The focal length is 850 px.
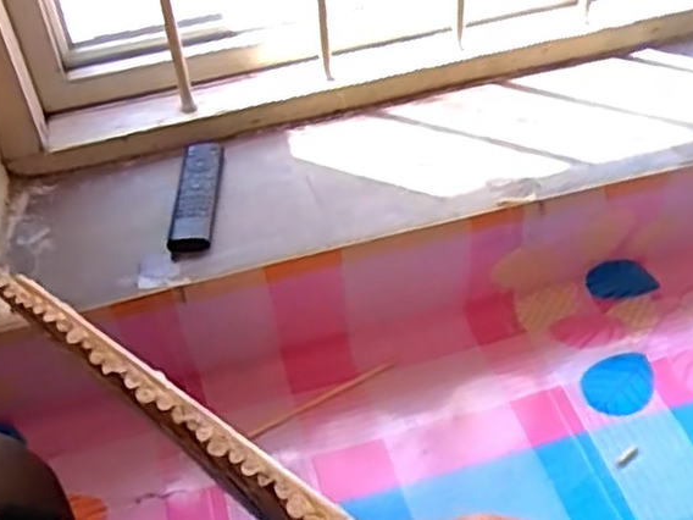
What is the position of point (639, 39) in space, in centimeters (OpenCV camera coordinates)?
(36.0, -27.0, 104.5)

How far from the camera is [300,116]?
100.3cm

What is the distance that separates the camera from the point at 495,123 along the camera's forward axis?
993 millimetres

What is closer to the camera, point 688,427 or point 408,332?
point 688,427

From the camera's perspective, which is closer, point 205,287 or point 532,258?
point 205,287

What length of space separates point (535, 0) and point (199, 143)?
45.1cm

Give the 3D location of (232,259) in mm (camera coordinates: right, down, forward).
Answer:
(-112, -1, 838)

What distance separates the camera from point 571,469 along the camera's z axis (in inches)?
32.39

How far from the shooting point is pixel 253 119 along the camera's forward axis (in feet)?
3.269

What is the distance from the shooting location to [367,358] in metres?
0.945

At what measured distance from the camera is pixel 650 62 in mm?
1036

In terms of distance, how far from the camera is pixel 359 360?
945 mm

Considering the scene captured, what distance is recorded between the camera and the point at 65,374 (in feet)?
2.725

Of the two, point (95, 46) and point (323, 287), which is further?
point (95, 46)

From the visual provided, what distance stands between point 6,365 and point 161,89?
0.377m

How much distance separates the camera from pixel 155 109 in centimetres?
98.5

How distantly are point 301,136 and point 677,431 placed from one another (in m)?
0.515

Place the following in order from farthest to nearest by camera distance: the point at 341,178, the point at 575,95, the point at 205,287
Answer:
1. the point at 575,95
2. the point at 341,178
3. the point at 205,287

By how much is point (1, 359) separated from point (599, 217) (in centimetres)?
62.8

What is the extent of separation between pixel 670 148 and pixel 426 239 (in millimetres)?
285

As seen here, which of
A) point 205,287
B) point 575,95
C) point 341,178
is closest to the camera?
point 205,287

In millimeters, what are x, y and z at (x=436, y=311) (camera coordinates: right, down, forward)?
(100, 58, 946)

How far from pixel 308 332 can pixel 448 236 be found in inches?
7.12
